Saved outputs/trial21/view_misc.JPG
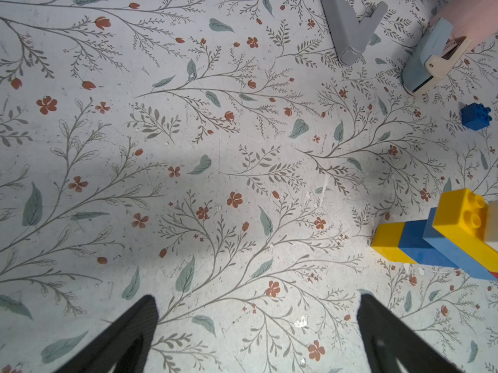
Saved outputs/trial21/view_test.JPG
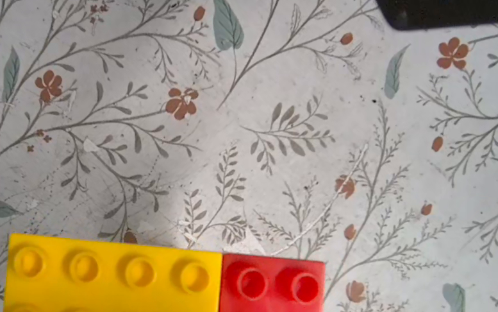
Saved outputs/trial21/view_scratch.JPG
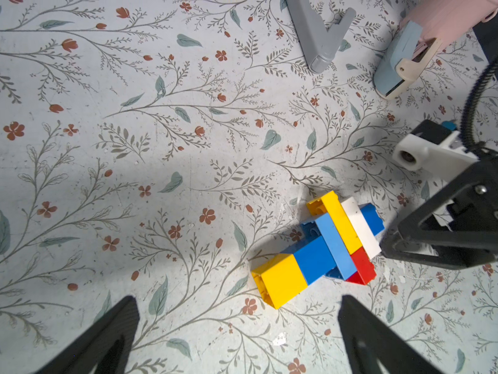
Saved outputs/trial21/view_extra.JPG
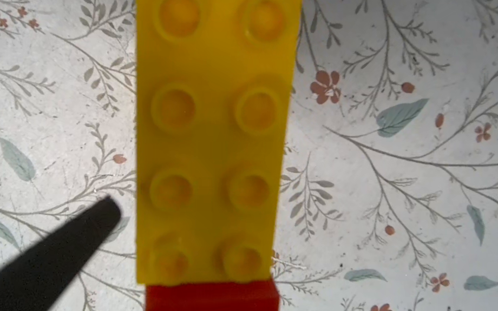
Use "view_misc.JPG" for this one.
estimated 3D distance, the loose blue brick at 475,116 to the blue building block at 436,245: 305 millimeters
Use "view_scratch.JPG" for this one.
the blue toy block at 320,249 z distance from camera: 212 millimeters
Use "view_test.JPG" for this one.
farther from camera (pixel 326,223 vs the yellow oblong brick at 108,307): pixel 326,223
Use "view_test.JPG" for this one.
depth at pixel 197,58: 262 millimeters
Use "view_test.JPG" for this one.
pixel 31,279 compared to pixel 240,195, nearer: pixel 31,279
